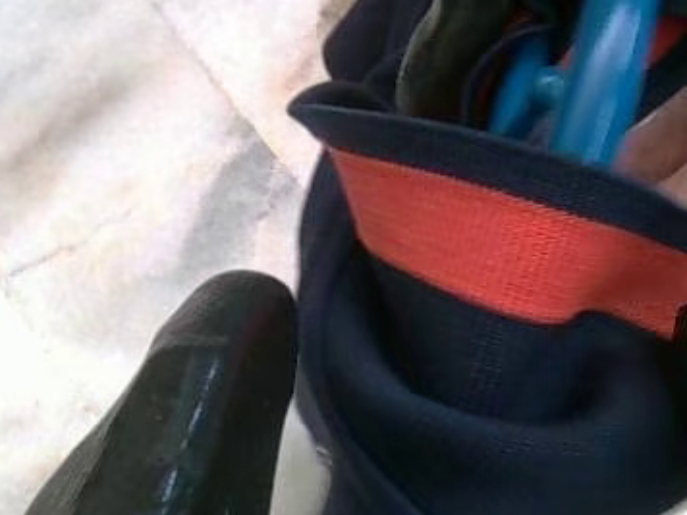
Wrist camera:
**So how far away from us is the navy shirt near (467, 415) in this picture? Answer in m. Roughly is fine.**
0.10

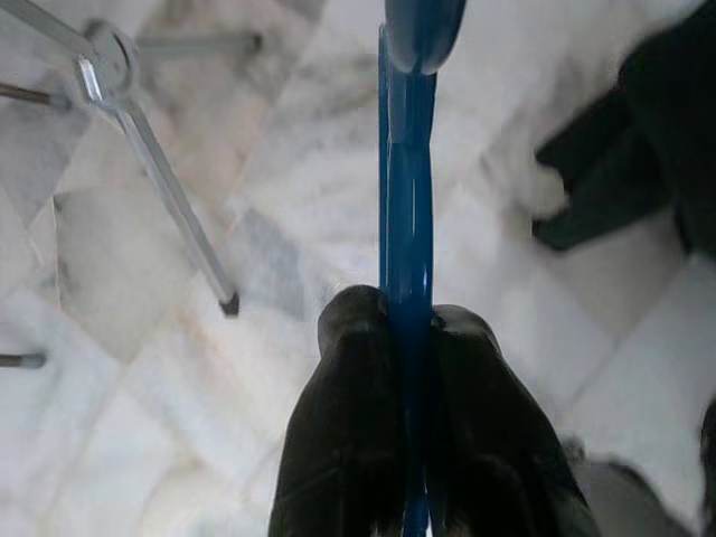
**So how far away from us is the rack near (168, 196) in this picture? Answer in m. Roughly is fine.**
0.54

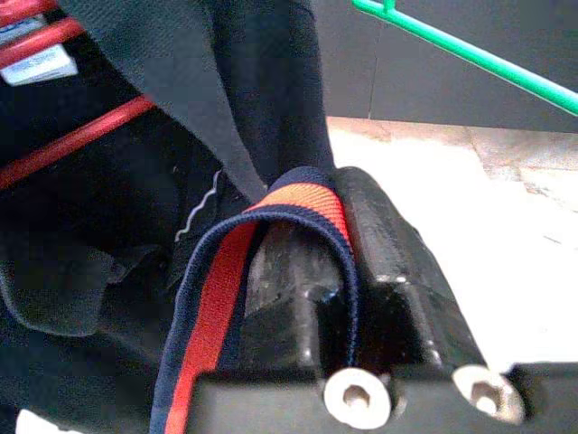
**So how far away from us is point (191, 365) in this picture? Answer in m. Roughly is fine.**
0.09

